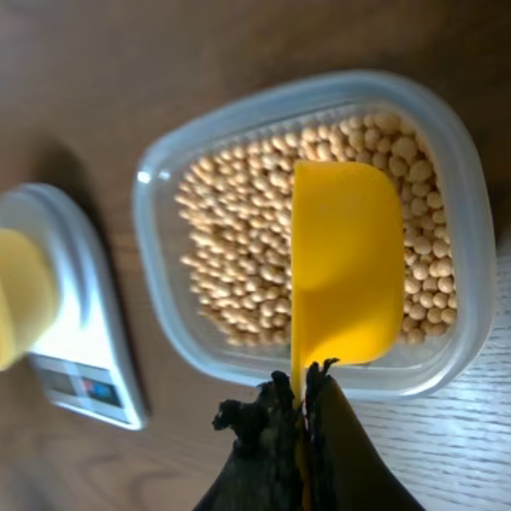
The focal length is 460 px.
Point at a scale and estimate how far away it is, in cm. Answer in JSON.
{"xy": [78, 354], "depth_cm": 40.7}
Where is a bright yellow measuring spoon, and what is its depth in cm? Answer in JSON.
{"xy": [345, 220], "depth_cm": 10.9}
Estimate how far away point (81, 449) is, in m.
0.505
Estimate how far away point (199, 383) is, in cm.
35.0
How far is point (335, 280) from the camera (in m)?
0.105
